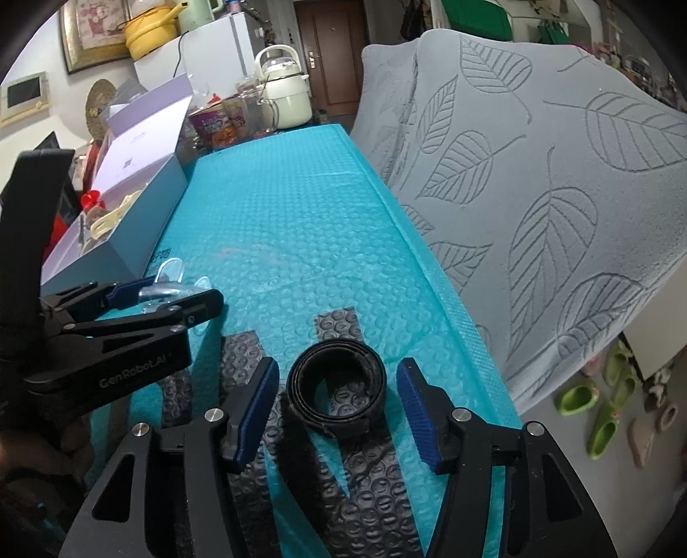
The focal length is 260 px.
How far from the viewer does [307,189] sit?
0.248 m

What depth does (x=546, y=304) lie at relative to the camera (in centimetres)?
18.0

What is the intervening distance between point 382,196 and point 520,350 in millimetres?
194

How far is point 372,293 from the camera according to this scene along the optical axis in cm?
15.6

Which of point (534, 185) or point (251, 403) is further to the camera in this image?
point (534, 185)

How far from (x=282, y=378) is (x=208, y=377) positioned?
0.048 m

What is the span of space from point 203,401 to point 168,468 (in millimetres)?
74

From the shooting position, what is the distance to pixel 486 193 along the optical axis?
0.242 m

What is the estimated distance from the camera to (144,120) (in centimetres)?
36.0

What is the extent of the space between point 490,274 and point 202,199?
348 millimetres

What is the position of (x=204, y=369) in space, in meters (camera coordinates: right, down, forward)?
(-0.081, 0.047, 0.142)

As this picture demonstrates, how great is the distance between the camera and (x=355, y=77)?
2769 mm

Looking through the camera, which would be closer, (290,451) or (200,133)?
(290,451)

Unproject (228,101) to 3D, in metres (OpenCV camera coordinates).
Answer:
(-0.214, -0.375, 0.386)

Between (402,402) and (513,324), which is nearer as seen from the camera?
(402,402)

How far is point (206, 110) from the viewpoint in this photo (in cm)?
38.0

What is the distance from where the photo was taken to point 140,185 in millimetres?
314
